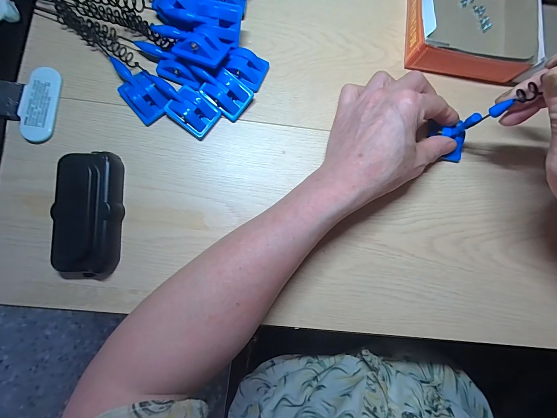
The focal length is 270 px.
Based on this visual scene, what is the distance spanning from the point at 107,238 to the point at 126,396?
0.128m

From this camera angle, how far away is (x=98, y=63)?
0.270 meters

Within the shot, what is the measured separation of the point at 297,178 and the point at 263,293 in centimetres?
12.0

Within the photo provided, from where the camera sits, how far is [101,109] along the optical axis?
266 mm

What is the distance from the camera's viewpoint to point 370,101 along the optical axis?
23.1 centimetres

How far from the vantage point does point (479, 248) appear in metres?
0.273

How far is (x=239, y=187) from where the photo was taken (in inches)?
10.44

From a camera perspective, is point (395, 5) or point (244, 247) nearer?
point (244, 247)

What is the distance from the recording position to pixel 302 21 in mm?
293

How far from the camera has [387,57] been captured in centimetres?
29.3

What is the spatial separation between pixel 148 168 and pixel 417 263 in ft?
0.918

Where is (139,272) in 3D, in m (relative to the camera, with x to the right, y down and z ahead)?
(-0.129, 0.059, 0.249)

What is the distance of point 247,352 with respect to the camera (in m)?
0.540

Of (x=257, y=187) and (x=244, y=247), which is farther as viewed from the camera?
(x=257, y=187)

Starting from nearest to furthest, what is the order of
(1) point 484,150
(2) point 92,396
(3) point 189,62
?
(2) point 92,396 → (3) point 189,62 → (1) point 484,150

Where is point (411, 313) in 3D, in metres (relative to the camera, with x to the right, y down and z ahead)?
(0.129, 0.101, 0.262)

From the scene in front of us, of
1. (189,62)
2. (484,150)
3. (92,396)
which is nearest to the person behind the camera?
(92,396)

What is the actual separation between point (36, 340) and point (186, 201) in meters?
1.023

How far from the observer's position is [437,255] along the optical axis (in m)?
0.269

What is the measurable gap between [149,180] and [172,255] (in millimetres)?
76

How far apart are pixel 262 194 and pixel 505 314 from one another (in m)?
0.268

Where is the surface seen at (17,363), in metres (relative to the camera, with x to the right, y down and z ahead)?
(-0.829, 0.491, 0.857)

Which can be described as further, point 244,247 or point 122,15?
point 122,15
